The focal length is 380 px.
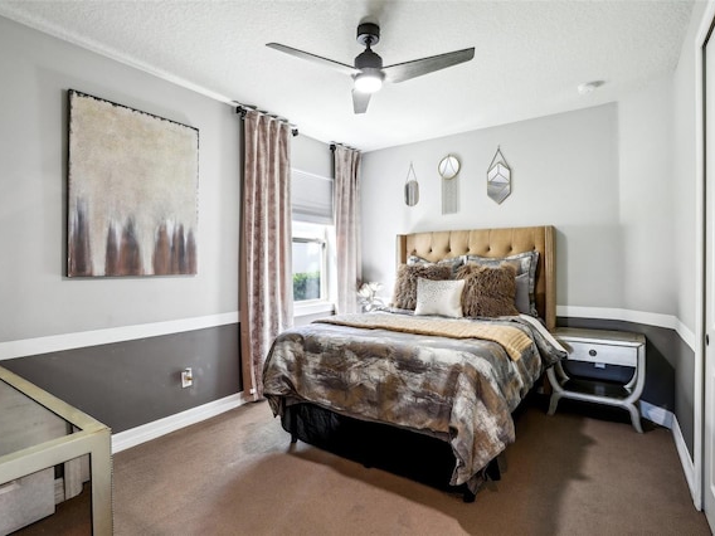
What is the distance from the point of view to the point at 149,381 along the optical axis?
2.84 metres

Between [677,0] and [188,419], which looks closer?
[677,0]

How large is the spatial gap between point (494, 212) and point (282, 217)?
215 centimetres

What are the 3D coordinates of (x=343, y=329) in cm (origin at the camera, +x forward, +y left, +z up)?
(269, 10, -43)

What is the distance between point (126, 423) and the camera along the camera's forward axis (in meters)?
2.69

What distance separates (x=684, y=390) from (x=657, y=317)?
0.72 m

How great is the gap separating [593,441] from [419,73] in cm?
271

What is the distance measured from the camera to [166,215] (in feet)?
9.58

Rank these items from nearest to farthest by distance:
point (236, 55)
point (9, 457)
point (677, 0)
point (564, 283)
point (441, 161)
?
point (9, 457), point (677, 0), point (236, 55), point (564, 283), point (441, 161)

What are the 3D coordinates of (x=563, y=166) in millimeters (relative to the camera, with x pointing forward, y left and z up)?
(3543, -1921, 946)

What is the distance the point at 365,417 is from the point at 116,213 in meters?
2.12

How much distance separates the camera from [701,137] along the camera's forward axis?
6.10 ft

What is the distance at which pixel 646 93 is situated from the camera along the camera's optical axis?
3078mm

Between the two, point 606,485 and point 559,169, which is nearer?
point 606,485

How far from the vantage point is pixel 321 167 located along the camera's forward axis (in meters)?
4.44

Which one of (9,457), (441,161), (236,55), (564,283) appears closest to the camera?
(9,457)

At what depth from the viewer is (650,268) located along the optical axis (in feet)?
9.95

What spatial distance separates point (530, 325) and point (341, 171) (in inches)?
108

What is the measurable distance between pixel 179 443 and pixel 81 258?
1415 mm

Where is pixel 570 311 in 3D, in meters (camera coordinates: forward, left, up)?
(3.47, -1.95, -0.40)

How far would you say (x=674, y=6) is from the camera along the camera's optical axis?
2.08 m

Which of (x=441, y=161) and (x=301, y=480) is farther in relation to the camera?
(x=441, y=161)

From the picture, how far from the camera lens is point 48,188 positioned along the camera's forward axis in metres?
2.38
